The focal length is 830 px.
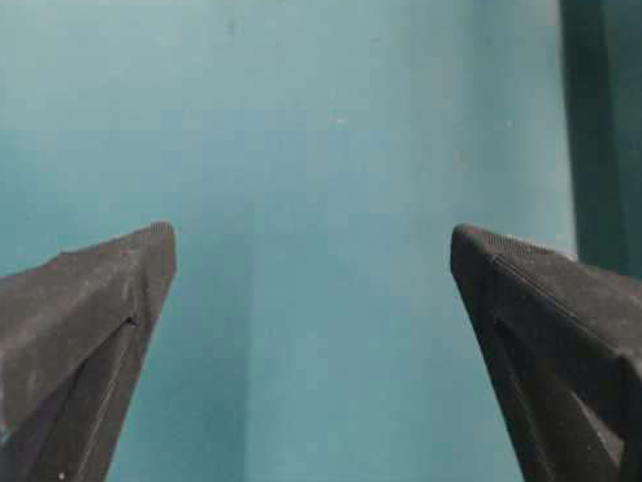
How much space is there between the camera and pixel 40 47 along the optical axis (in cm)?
24.2

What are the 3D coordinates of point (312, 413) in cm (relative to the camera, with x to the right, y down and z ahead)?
(-0.2, 4.5, 21.6)

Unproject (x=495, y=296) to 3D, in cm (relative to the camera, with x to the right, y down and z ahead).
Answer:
(3.0, 1.0, 14.4)

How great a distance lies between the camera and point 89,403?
131 mm

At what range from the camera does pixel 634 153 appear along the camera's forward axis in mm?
241

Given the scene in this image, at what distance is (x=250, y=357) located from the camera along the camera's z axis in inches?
8.61

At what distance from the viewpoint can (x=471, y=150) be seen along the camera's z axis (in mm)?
240

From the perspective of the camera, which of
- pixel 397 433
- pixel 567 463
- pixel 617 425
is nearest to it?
pixel 617 425

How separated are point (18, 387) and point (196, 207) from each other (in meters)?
0.138

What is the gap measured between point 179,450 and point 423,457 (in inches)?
2.43

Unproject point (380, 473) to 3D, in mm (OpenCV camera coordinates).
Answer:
(15, 59, 212)

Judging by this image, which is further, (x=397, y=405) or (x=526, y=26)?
(x=526, y=26)

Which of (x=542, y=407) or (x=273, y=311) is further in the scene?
(x=273, y=311)

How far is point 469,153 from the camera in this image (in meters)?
0.239

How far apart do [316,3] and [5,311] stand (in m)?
0.173

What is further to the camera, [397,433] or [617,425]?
[397,433]

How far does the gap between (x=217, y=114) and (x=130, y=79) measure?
28mm

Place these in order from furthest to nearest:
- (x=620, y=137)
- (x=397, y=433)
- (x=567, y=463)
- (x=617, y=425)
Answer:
(x=620, y=137)
(x=397, y=433)
(x=567, y=463)
(x=617, y=425)

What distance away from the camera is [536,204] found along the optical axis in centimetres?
23.5

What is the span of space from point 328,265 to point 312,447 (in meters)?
0.048

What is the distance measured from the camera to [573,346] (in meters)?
0.112

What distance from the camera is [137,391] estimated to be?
215mm
